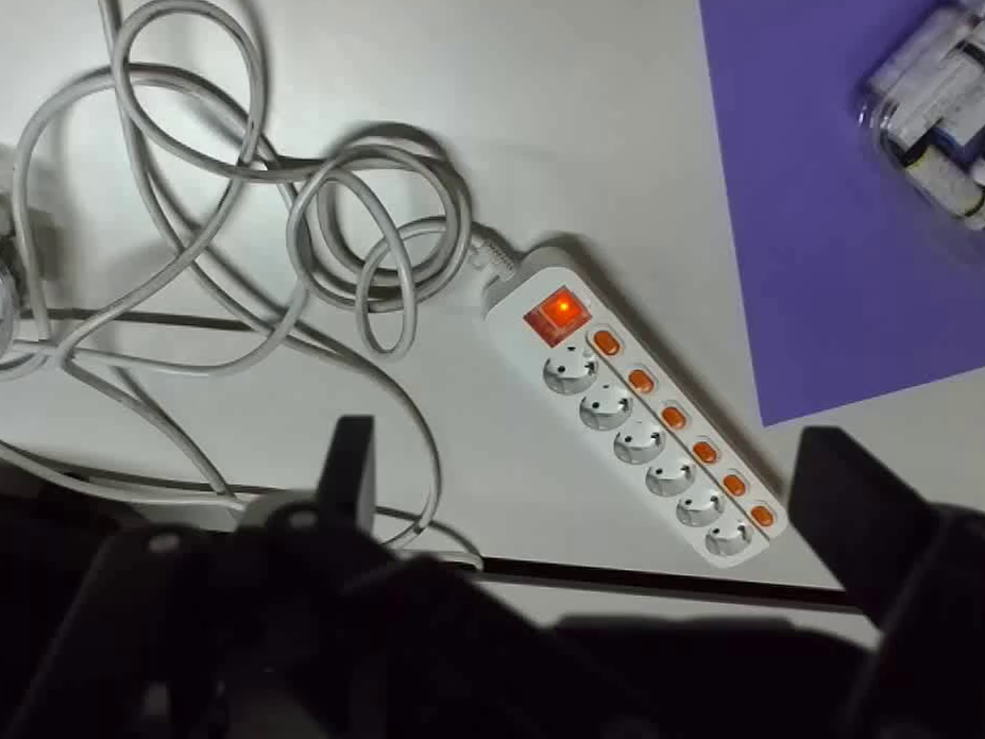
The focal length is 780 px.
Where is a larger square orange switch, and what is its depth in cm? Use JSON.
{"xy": [559, 315], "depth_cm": 52.3}
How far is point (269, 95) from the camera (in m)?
0.48
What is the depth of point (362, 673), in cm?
9.7
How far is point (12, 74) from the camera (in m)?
0.47
